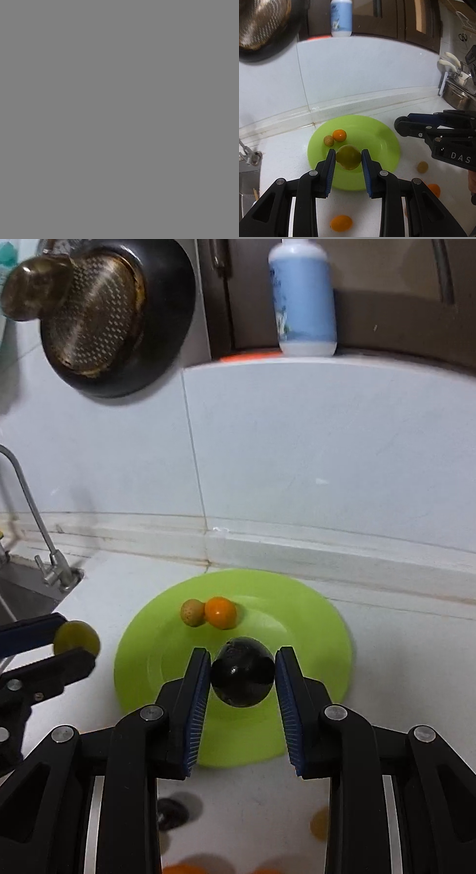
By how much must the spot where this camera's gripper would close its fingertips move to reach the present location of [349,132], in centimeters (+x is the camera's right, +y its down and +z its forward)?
(-1.0, -0.2, 17.6)

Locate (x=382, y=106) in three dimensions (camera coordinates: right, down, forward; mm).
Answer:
(93, -47, 414)

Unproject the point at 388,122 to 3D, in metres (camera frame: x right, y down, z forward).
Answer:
(0.100, 0.013, 0.349)

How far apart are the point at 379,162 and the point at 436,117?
15.4 centimetres

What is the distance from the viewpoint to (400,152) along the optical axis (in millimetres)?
260

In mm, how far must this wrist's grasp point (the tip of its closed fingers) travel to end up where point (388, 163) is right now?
133

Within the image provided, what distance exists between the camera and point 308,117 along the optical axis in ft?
1.033

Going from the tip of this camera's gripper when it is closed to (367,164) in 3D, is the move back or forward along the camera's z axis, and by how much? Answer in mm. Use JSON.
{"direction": "back", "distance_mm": 37}

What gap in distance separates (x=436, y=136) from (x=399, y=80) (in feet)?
1.170

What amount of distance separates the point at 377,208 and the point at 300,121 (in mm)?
307

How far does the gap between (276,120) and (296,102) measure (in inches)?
3.44

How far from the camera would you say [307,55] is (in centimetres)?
22.6

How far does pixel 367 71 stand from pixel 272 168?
384mm

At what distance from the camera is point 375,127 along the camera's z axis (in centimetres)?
30.9

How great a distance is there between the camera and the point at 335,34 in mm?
237

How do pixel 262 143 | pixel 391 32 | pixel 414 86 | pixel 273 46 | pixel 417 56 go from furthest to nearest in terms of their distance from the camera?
pixel 414 86 → pixel 417 56 → pixel 391 32 → pixel 262 143 → pixel 273 46

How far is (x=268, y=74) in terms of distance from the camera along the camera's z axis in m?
0.203

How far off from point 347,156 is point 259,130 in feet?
1.095

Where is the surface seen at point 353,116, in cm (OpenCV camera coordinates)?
(-1.1, -0.6, 33.7)

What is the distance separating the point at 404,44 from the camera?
12.16 inches

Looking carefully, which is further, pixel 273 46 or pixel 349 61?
pixel 349 61

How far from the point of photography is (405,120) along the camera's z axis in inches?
5.81

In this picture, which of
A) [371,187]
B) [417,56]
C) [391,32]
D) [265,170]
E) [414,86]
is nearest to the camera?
[371,187]

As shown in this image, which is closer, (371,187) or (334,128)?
(371,187)

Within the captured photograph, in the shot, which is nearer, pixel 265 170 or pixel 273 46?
pixel 273 46

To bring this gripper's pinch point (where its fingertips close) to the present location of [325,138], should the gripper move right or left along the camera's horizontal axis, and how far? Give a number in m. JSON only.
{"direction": "left", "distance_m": 0.066}

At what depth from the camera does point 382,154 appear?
0.247m
